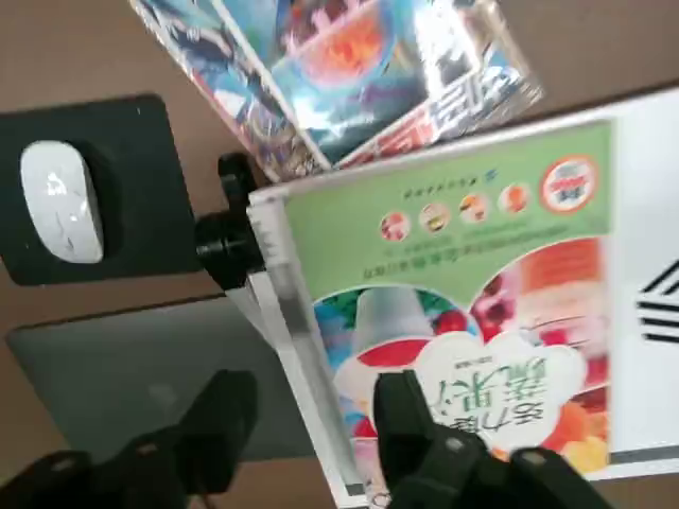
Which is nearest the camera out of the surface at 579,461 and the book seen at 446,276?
book seen at 446,276
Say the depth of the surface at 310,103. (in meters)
0.298
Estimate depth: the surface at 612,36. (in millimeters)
299
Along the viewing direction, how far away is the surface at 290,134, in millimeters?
336
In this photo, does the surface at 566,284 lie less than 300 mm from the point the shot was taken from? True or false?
True
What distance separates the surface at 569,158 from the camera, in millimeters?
210
